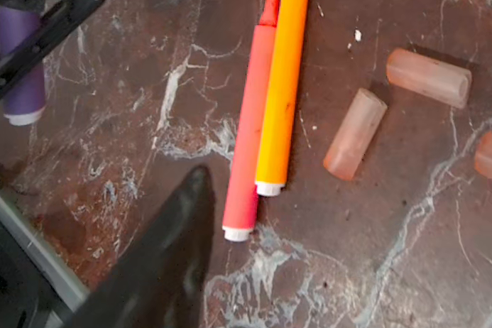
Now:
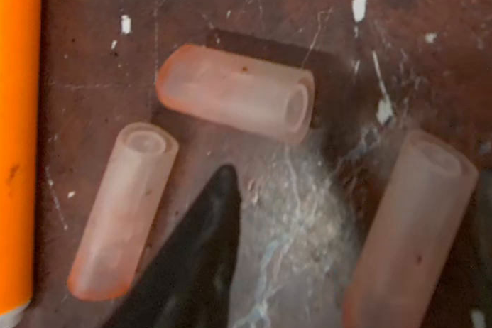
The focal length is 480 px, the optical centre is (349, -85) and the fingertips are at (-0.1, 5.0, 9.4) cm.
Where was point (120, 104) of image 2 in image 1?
[350, 79]
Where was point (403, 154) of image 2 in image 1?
out of view
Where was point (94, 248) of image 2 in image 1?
[341, 148]
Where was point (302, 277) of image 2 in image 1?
[455, 184]
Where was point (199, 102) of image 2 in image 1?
[408, 80]
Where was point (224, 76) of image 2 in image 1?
[425, 66]
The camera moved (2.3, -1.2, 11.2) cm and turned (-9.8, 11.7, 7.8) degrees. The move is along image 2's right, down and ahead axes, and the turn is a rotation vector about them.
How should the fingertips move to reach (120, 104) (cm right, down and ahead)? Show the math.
In image 1: (350, 79)
Lens distortion: small
Corrected for the turn = (350, 79) rotated by (9.8, -11.7, -7.8) degrees = (269, -2)
Disparity in x = 269 - 120 = 149 px
Pixels from centre = 269 - 349 = -80 px
Depth = (focal length * move right - pixels from centre * move ahead) / disparity = (480 * 2.3 - (-80) * 11.2) / 149 = (1104 - (-896)) / 149 = 2000 / 149 = 13.4 cm
Right of the camera ~ -6.4 cm
Down from the camera ~ 4.9 cm
Offset = (right, down, depth) - fingertips = (-6.4, 4.9, 13.4) - (-0.1, 5.0, 9.4) = (-6.3, -0.1, 4.0) cm
If I closed now, would that point be between the fingertips? no
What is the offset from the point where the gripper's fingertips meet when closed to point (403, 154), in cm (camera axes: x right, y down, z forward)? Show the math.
In image 1: out of view, so can't triangulate
Depth by eye ~ 10.5 cm
Right of the camera ~ 1.2 cm
Down from the camera ~ 4.9 cm
Offset = (right, down, depth) - fingertips = (1.2, 4.9, 10.5) - (-0.1, 5.0, 9.4) = (1.3, -0.1, 1.1) cm
If I closed now, would that point be between the fingertips? maybe
